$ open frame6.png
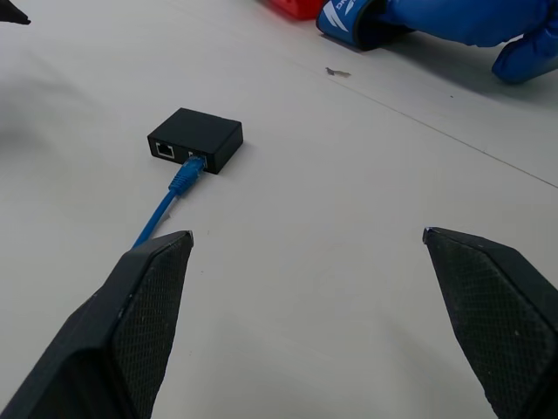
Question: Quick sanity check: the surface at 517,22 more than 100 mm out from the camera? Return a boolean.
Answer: True

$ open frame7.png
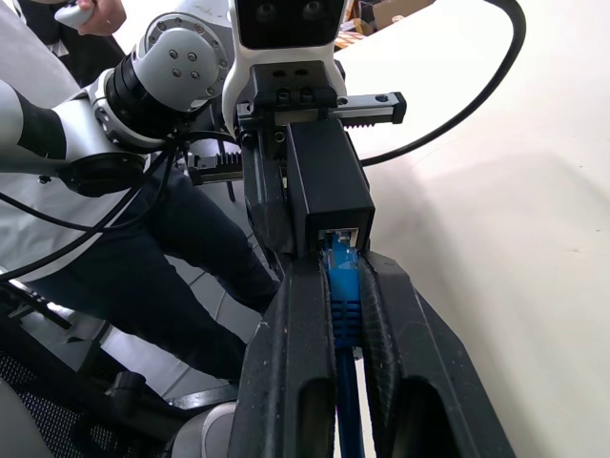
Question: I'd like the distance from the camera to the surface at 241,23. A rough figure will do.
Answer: 138 mm.

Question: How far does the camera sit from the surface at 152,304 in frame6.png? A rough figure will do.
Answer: 71 mm.

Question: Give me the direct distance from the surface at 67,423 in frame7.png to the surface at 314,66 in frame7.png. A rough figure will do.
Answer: 558 mm.

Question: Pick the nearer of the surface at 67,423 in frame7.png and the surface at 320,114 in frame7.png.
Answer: The surface at 320,114 in frame7.png.

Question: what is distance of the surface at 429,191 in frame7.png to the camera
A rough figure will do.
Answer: 275 mm.

